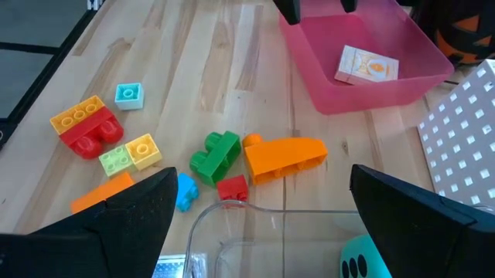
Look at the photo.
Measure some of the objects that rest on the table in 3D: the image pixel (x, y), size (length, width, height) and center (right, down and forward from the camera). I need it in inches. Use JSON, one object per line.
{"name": "green toy block", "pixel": [211, 166], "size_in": [2.6, 1.7, 1.2], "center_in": [-1.5, 1.0, 12.1]}
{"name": "orange toy block", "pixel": [267, 161], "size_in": [3.8, 2.2, 1.2], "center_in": [1.7, 0.7, 12.4]}
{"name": "light blue toy block", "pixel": [128, 96], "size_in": [1.5, 1.2, 0.9], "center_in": [-6.5, -2.3, 14.0]}

